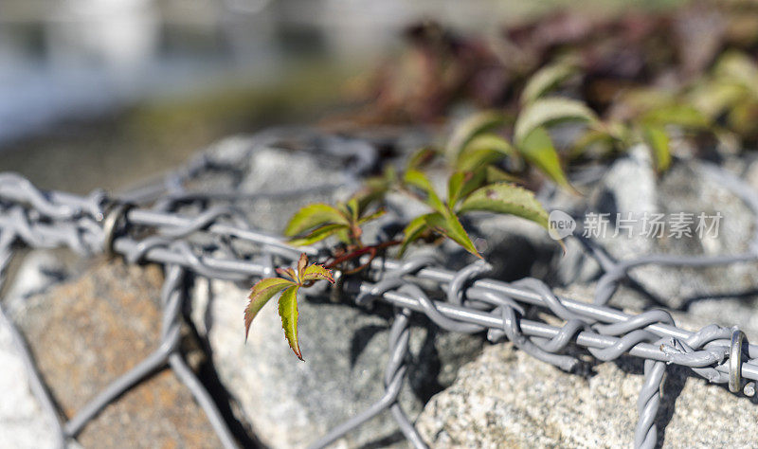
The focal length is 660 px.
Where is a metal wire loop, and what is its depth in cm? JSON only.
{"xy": [735, 361], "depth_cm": 21.2}
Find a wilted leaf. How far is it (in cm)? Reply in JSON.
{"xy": [506, 203], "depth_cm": 26.7}
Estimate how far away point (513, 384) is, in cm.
26.1
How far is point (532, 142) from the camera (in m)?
0.355
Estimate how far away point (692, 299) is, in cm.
32.8
